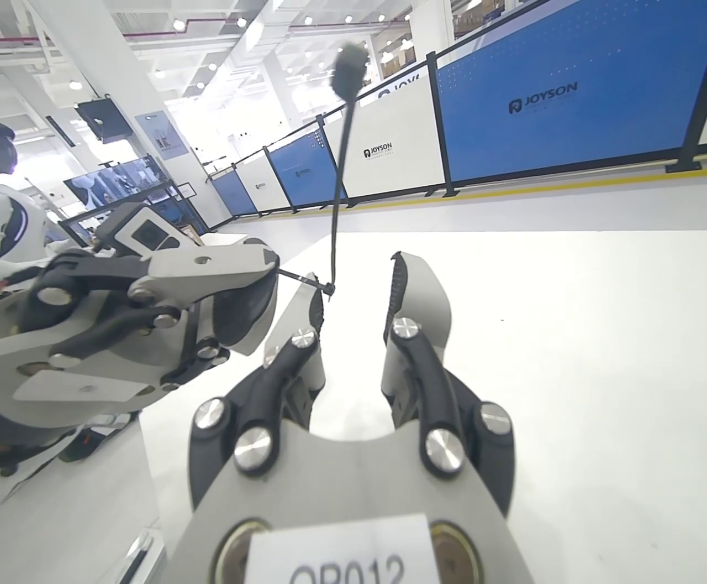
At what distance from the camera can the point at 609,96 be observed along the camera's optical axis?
147.9 centimetres

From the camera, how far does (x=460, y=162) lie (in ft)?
7.293

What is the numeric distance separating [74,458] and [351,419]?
1891 mm

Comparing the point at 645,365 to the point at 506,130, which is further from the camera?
the point at 506,130

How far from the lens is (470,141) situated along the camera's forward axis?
2077mm

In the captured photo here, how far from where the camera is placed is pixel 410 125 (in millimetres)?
2285

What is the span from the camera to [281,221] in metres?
3.850

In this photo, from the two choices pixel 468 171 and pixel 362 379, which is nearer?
pixel 362 379

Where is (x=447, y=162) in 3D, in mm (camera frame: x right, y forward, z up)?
(836, 2288, 1066)

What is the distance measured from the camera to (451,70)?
6.143 feet

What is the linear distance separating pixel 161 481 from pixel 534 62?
2.473m

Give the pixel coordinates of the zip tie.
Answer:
[337, 181]

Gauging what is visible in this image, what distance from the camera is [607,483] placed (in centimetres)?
16.2

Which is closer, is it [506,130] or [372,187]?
[506,130]

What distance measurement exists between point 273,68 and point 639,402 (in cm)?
668.7

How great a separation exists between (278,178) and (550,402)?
4286 millimetres

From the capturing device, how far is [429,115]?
2148mm

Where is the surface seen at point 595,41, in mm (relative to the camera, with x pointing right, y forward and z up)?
(1339, 1389, 1336)
